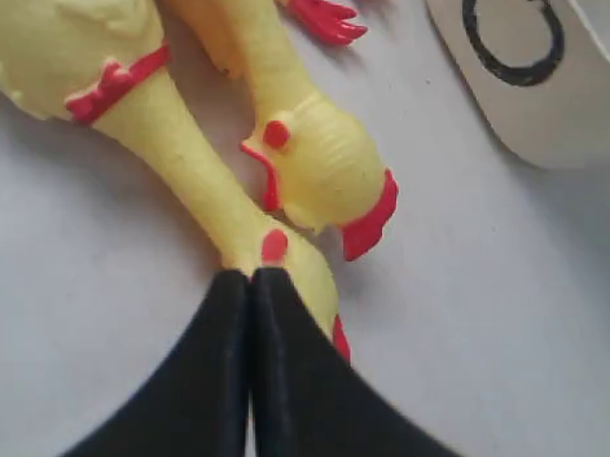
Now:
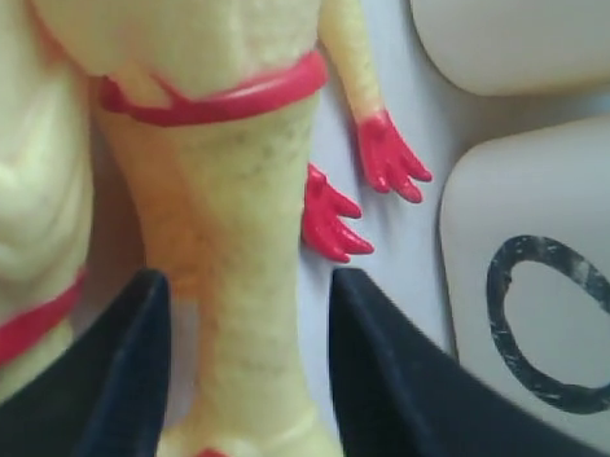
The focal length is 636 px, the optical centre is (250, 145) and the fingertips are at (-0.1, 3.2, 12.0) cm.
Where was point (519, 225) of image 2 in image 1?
out of view
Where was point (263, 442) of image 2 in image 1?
[293, 109]
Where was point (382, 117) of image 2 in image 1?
out of view
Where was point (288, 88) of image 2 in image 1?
out of view
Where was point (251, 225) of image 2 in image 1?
out of view
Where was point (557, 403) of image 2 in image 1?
[531, 82]
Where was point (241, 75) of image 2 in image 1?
out of view
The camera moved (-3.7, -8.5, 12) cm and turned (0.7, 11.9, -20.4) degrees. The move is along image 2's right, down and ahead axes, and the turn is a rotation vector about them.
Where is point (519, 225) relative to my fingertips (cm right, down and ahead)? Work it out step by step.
Match in image 1: out of view, so can't triangulate
Estimated depth ≈ 25.3 cm
Right of the camera = (x − centre x) × depth / focal length = (519 − 250) × 25.3 / 636 = 10.7 cm
Down from the camera = (y − centre y) × depth / focal length = (225 − 145) × 25.3 / 636 = 3.2 cm
Offset = (right, down, depth) − fingertips = (10.7, 3.2, 25.3) − (-0.1, 3.2, 12.0) = (10.8, 0.0, 13.3) cm
Between the fingers? no
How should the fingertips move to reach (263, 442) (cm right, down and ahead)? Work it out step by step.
Match in image 1: (293, 109)
Lens distortion: small
Without the rotation = (293, 109) rotated by (-0.7, -11.9, 20.4) degrees = (172, 110)
Disparity in y = 110 − 442 = -332 px
Pixels from centre = 110 − 145 = -35 px
Depth = (focal length × move down − pixels from centre × move ahead) / disparity = (636 × (-8.5) − (-35) × 12) / (-332) = (-5406 − (-420)) / (-332) = -4986 / (-332) = 15.0 cm
Right of the camera = (x − centre x) × depth / focal length = (263 − 250) × 15.0 / 636 = 0.3 cm
Down from the camera = (y − centre y) × depth / focal length = (442 − 145) × 15.0 / 636 = 7.0 cm
Offset = (right, down, depth) − fingertips = (0.3, 7.0, 15.0) − (-0.1, 3.2, 12.0) = (0.4, 3.8, 3.0) cm
Between the fingers? no
